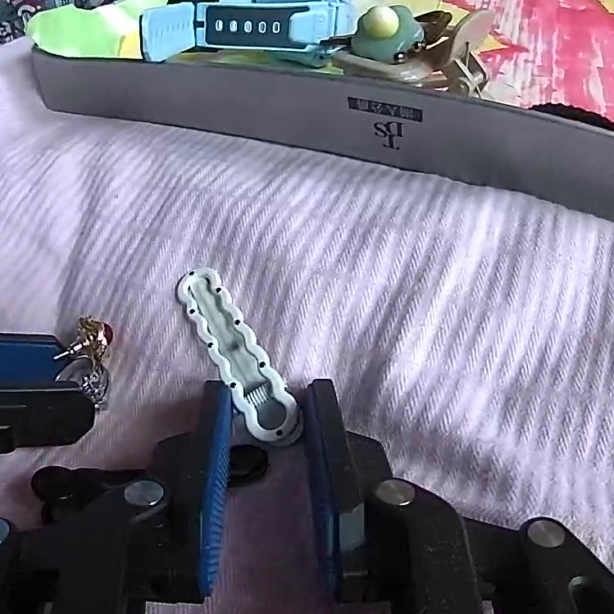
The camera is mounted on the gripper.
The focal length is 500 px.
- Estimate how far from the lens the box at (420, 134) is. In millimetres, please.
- In this image, the depth of the box at (420, 134) is roughly 142 millimetres.
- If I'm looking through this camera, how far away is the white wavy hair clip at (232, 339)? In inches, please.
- The distance from the camera to the white wavy hair clip at (232, 339) is 4.9 inches.
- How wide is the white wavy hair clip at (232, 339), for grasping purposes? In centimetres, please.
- Width-wise, the white wavy hair clip at (232, 339) comes in at 1.2 centimetres.
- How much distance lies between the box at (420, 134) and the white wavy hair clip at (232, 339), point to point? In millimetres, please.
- The real-world distance between the box at (420, 134) and the white wavy hair clip at (232, 339) is approximately 82 millimetres.
